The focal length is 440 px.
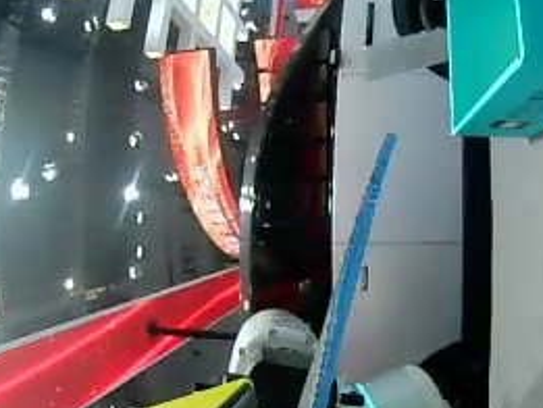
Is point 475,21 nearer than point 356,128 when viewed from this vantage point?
Yes

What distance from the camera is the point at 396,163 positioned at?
2570mm

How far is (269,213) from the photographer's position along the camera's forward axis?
110.70 inches

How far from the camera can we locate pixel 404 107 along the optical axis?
2.569 m

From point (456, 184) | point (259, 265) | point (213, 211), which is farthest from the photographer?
point (213, 211)

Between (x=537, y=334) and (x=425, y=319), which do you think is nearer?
(x=537, y=334)

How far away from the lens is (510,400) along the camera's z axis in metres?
0.726

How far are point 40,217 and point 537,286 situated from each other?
5446mm

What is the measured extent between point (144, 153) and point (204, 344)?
2.965 m

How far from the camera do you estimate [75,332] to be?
16.806 ft

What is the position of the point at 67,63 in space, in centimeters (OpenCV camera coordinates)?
(-279.5, -178.1, 516.9)

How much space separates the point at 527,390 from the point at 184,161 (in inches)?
234.37

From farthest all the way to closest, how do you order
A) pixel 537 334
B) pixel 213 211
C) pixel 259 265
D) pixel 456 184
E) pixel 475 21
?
pixel 213 211 > pixel 259 265 > pixel 456 184 > pixel 475 21 > pixel 537 334

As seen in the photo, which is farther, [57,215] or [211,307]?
[211,307]

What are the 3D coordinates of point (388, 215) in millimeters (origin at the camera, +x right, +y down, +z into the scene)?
(693, 66, 2574)

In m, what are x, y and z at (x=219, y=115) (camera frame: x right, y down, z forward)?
(-0.785, -1.245, 6.252)

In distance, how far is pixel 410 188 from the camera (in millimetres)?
2546

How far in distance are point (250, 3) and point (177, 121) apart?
7.180 ft

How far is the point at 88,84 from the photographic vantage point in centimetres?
551.7

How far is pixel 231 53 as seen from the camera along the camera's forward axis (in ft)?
21.524

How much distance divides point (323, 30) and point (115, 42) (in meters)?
4.230

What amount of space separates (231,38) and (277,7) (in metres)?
0.840

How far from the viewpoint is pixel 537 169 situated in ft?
2.033
